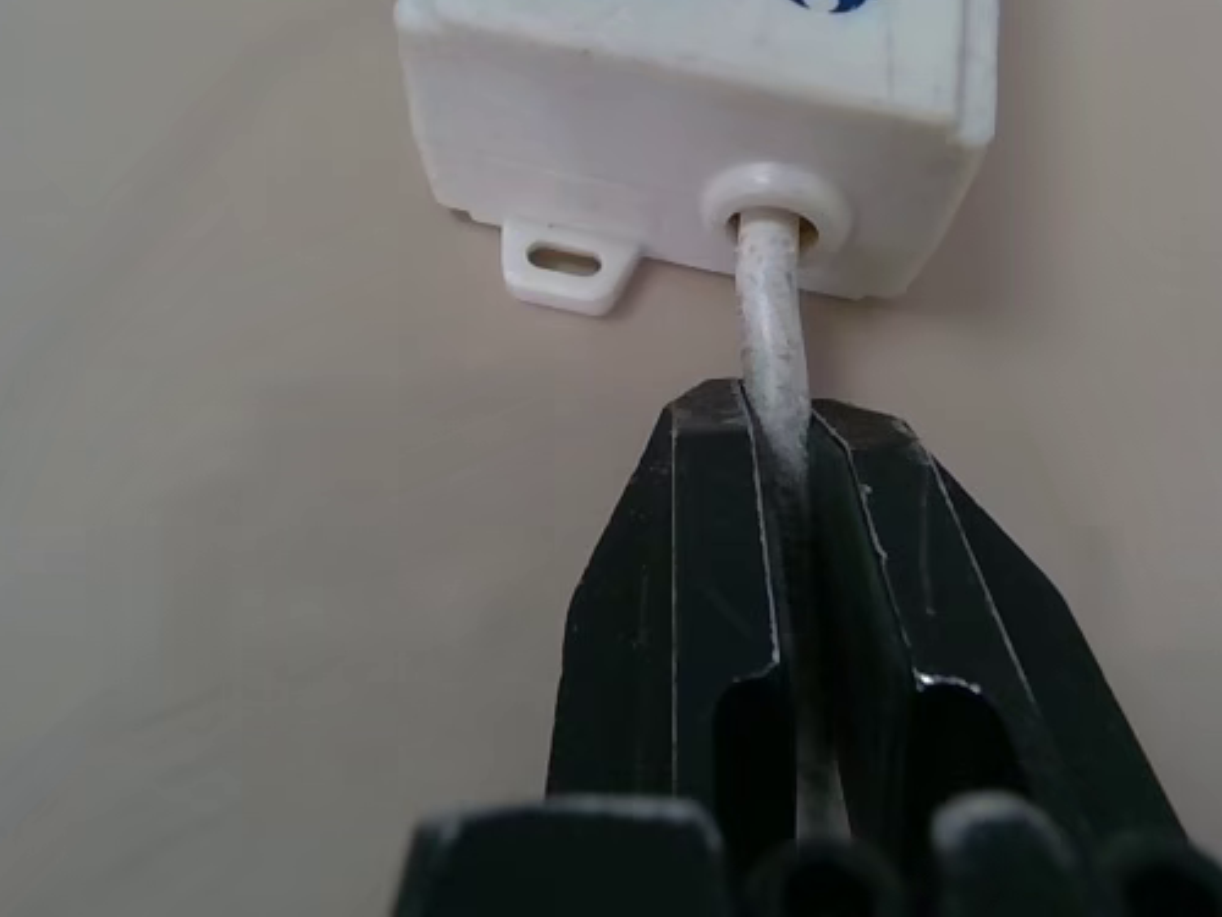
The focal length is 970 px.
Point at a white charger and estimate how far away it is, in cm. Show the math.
Pixel: (697, 1)
Edges: (399, 28), (995, 28)
Size in the image = 995 − 399 = 596 px
Real size ≈ 6.6 cm
Distance from the camera = focal length × real size / size in the image = 970 × 6.6 / 596 = 10.7 cm
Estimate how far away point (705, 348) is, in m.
0.126
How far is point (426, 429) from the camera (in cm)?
11.6
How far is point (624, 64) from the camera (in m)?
0.100
